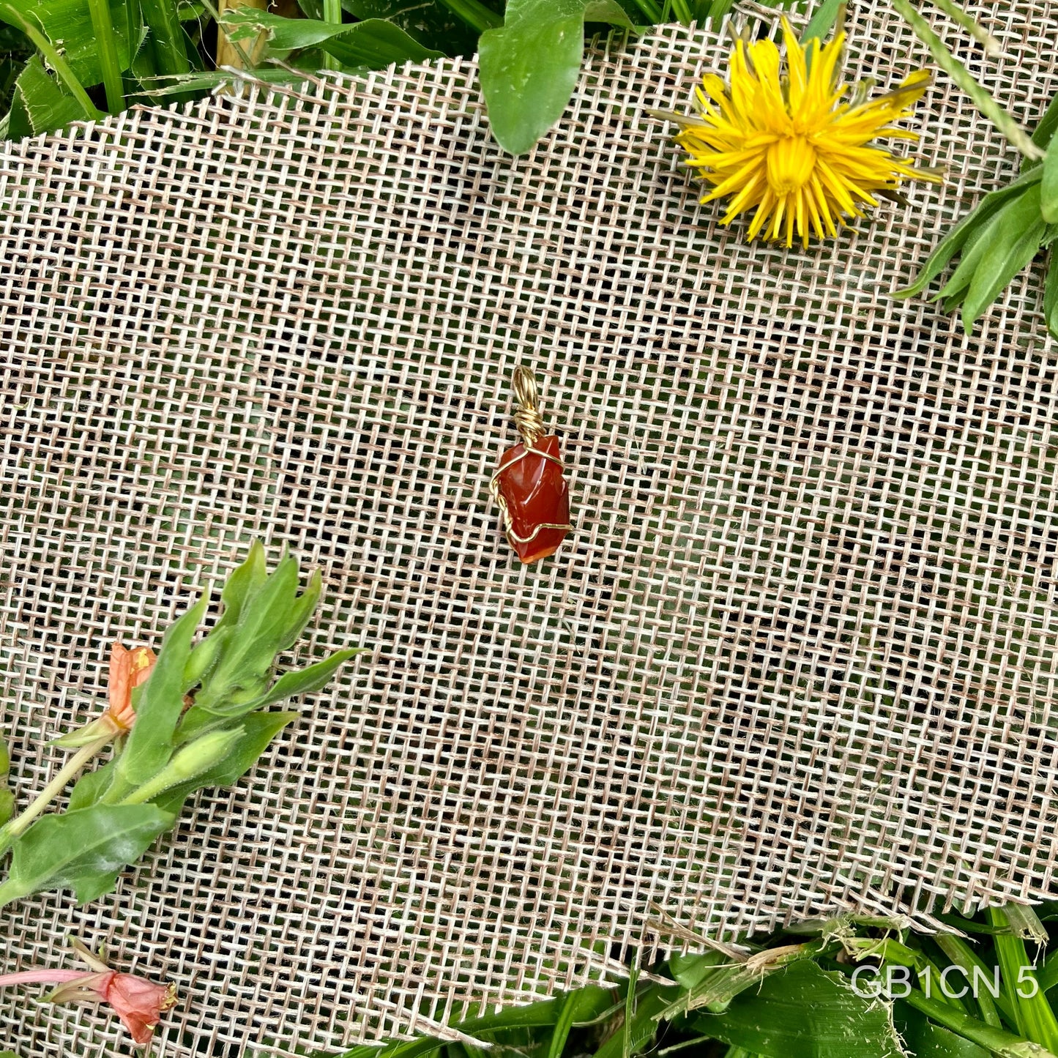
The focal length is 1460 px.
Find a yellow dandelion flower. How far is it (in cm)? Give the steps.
Pixel: (798, 139)
Edges: (667, 116), (937, 175)
Apparent span = √((937 − 667)² + (175 − 116)²) = 276 px
Real span ≈ 3.9 cm
Depth = focal length × real span ÷ apparent span = 1460 × 3.9 ÷ 276 = 20.6 cm
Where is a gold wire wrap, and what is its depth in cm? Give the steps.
Pixel: (529, 440)
Edges: (518, 542), (527, 368)
Apparent span = √((527 − 518)² + (542 − 368)²) = 174 px
Real span ≈ 2.6 cm
Depth = focal length × real span ÷ apparent span = 1460 × 2.6 ÷ 174 = 21.8 cm
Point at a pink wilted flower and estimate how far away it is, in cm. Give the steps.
Pixel: (116, 698)
Edges: (87, 745), (146, 646)
Apparent span = √((146 − 87)² + (745 − 646)²) = 115 px
Real span ≈ 1.6 cm
Depth = focal length × real span ÷ apparent span = 1460 × 1.6 ÷ 115 = 20.3 cm
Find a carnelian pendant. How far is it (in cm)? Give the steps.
Pixel: (531, 480)
Edges: (525, 368), (537, 561)
Apparent span = √((537 − 525)² + (561 − 368)²) = 193 px
Real span ≈ 2.8 cm
Depth = focal length × real span ÷ apparent span = 1460 × 2.8 ÷ 193 = 21.2 cm
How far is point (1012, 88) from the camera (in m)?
0.221
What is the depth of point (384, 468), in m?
0.221
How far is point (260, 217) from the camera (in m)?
0.221
